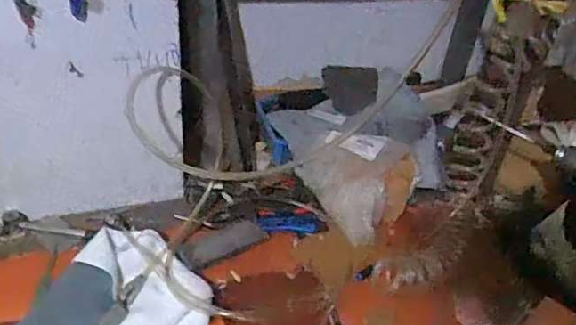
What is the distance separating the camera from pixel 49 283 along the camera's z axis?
2.744ft

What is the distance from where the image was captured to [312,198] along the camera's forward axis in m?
0.999

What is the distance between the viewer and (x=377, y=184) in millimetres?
955

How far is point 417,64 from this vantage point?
120.6cm

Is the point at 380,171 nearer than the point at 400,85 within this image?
Yes

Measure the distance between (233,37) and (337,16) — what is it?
0.213 meters

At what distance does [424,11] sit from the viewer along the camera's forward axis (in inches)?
43.95

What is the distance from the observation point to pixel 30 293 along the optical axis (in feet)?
2.854

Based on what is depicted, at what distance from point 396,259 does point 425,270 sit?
0.049 meters

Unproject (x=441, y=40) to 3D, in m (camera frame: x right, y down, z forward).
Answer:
(0.324, -0.258, 1.180)

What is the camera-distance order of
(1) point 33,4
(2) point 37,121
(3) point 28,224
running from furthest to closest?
(3) point 28,224, (2) point 37,121, (1) point 33,4

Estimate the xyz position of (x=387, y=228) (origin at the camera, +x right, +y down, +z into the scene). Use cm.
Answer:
(17.1, 11.3, 96.4)

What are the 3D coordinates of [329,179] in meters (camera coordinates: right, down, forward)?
(0.075, 0.030, 0.997)

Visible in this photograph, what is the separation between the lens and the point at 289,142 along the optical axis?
3.423 feet

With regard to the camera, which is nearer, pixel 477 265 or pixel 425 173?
pixel 477 265

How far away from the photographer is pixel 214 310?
2.572ft

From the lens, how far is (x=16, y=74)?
771 mm

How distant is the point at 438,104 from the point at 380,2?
0.824ft

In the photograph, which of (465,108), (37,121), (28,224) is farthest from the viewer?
(465,108)

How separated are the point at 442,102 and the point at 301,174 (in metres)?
0.366

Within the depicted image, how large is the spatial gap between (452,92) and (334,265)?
467mm

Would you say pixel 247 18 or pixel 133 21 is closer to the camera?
pixel 133 21

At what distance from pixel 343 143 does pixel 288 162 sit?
0.340ft
